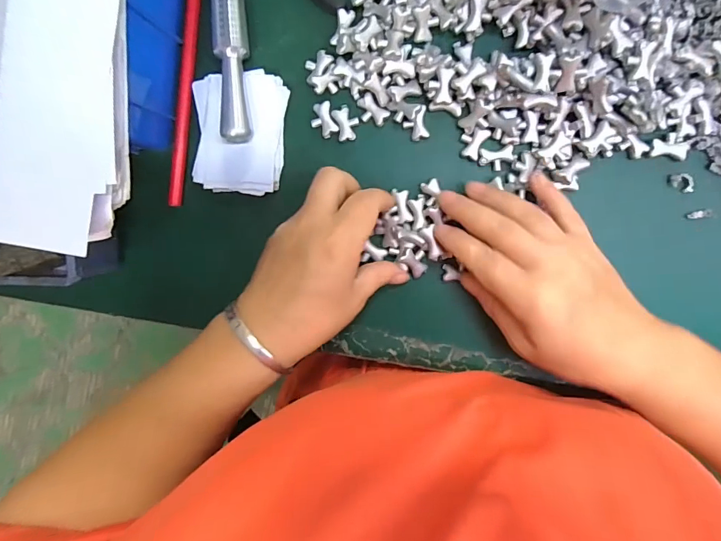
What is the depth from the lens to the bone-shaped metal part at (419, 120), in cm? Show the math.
Edge pixels: (418, 106), (422, 140)
True span across the line of sight ≈ 2.4 cm
Span in the image = √((422 - 418)² + (140 - 106)²) = 34 px
Focal length ≈ 410 px
Depth = focal length · true span / span in the image = 410 · 2.4 / 34 = 28.9 cm
